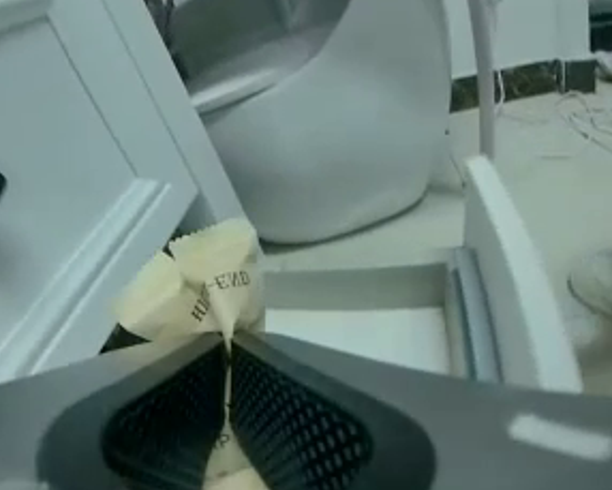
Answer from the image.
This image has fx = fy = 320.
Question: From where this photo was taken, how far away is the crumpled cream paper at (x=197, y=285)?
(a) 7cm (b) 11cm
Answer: b

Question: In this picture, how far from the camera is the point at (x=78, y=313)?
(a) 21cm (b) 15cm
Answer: b

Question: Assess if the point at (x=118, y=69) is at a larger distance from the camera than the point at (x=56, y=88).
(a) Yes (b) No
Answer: a

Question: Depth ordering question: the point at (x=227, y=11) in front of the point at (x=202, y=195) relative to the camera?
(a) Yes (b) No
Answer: b

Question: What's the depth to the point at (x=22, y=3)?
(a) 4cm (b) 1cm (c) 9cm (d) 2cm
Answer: c

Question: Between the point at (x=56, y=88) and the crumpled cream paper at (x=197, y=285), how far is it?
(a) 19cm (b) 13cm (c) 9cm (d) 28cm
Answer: b

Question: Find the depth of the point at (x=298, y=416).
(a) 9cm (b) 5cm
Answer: a

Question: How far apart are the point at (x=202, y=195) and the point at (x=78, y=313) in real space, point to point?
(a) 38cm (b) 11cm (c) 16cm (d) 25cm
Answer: c

